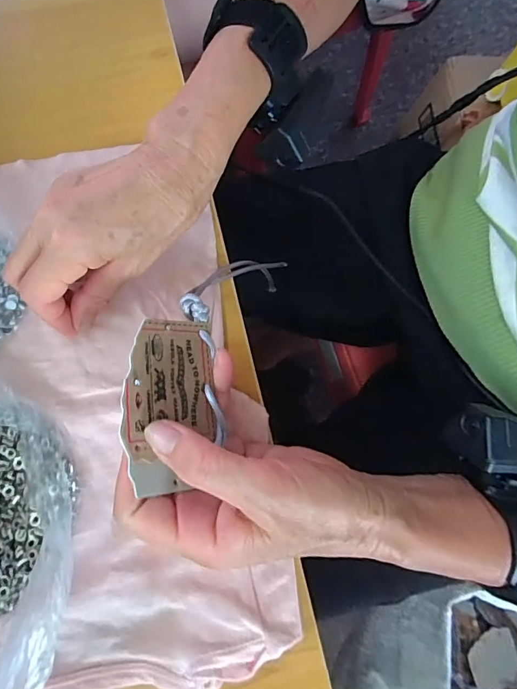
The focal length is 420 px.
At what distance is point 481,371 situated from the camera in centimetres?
37.0

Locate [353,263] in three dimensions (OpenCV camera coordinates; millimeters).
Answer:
(85, -84, 409)

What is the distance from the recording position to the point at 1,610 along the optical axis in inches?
8.88

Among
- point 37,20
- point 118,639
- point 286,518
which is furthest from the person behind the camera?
point 37,20

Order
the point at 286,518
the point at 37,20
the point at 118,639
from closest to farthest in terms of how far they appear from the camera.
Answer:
the point at 286,518 < the point at 118,639 < the point at 37,20

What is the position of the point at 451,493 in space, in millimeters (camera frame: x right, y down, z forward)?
(101, 76, 268)

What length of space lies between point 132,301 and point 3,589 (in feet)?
0.56

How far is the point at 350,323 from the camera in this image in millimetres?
456

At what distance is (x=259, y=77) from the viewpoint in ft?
0.73

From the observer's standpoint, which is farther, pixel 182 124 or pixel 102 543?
pixel 102 543

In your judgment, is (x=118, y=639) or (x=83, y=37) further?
(x=83, y=37)

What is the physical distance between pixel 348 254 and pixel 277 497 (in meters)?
0.27

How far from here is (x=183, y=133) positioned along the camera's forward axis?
0.692 feet

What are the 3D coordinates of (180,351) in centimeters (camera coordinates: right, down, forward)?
(-4.5, 0.1, 22.7)

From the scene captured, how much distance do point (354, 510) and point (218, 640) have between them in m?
0.10

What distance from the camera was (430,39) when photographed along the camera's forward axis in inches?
37.52

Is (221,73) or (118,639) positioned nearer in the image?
(221,73)

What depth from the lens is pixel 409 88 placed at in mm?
930

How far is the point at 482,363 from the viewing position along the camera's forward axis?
0.36 meters

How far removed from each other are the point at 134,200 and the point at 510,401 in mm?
319

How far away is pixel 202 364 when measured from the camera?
236 mm

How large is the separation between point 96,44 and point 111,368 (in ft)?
0.87

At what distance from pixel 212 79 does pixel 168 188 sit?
70mm
